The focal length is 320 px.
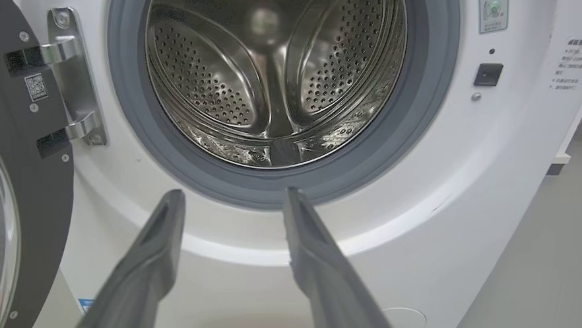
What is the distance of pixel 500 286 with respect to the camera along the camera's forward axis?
750 millimetres

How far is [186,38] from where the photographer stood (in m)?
0.657

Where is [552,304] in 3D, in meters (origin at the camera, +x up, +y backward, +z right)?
(-0.287, -0.715, 0.531)

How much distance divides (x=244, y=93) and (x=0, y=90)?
535 millimetres

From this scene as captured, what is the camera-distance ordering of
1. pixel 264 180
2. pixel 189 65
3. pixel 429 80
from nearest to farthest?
pixel 429 80, pixel 264 180, pixel 189 65

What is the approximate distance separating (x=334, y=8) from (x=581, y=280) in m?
0.795

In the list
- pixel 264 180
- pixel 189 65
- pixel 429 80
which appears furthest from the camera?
pixel 189 65

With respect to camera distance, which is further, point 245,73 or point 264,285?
point 245,73

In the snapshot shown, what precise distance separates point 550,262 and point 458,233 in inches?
22.26

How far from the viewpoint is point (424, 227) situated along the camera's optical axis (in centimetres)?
42.8

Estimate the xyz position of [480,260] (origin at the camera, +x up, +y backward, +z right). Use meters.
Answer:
(-0.131, -0.471, 0.252)

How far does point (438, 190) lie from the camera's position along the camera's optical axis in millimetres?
417

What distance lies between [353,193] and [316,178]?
4.9 centimetres

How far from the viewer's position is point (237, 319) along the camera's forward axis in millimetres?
503

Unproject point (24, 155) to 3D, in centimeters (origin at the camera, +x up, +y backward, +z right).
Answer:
(0.8, -25.1, -23.1)

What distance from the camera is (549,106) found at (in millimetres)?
358

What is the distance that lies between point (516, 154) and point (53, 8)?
49.4 cm

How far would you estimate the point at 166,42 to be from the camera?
0.653 meters

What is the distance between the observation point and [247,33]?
0.674 m

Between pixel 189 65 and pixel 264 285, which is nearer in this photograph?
pixel 264 285

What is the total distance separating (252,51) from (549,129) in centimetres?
51.4

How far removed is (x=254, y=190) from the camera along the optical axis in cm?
40.6

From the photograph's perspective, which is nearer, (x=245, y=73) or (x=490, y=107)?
(x=490, y=107)
